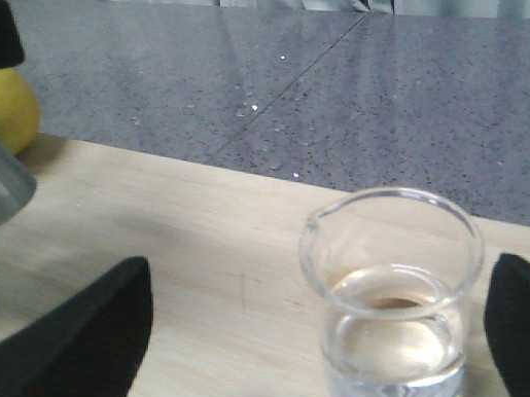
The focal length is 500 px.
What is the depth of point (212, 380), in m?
0.170
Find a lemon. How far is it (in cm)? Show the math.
Location: (16, 103)
Opposite edges: (17, 72), (17, 152)
Span in pixels = 152 - 72 = 80 px
True span: about 4.9 cm
Distance = focal length * true span / span in pixels = 500 * 4.9 / 80 = 30.6 cm
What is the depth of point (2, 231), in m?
0.249
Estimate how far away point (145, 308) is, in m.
0.110
